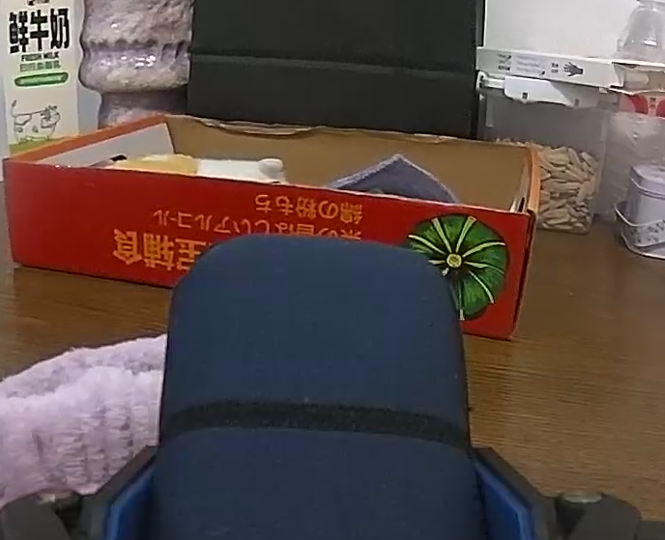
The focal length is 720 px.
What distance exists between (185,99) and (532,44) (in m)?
0.329

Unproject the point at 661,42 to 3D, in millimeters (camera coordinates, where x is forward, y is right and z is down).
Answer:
(578, 296, -206)

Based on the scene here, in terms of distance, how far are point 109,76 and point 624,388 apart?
0.510 metres

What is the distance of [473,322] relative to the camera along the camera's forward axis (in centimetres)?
37.2

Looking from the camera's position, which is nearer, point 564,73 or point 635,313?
point 635,313

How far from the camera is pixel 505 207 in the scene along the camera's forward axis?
565 mm

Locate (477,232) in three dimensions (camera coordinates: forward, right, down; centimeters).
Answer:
(35.4, 7.2, -1.9)

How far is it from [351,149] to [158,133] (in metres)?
0.170

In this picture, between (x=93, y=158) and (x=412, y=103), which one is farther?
(x=412, y=103)

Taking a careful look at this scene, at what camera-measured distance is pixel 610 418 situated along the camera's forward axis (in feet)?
0.979

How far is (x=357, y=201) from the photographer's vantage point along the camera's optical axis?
36.5cm

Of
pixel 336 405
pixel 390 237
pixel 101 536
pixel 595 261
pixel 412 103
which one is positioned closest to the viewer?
pixel 101 536

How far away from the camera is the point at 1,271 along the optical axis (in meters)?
0.433

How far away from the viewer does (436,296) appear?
0.158 m

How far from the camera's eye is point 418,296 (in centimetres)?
15.5

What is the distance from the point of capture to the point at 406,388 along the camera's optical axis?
0.439ft

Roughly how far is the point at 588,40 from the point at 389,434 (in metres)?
0.598

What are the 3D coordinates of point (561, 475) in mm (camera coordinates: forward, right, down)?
(259, 88, 78)

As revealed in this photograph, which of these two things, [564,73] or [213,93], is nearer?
[564,73]

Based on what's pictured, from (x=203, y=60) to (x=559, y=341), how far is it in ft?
1.320

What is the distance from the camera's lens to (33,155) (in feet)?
1.464

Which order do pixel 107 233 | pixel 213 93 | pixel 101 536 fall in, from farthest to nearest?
pixel 213 93, pixel 107 233, pixel 101 536

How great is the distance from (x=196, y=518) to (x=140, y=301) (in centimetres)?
30.1
